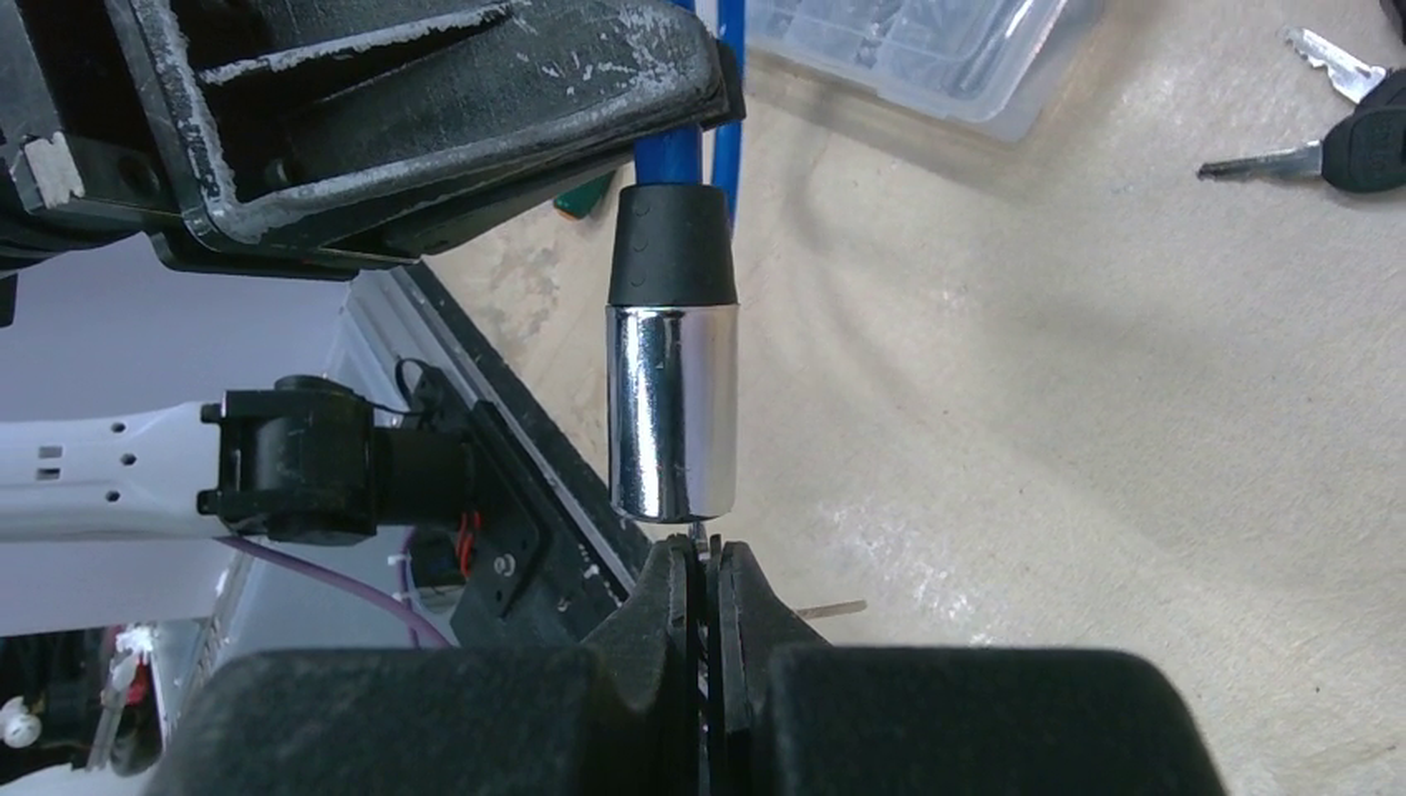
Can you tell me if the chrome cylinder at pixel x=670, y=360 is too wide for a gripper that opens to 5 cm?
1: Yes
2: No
2
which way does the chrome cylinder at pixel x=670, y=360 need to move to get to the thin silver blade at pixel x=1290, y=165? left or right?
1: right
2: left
1
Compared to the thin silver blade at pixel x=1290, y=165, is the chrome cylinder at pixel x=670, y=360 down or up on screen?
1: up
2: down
2
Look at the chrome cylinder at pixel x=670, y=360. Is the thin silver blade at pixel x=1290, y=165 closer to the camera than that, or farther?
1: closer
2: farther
2
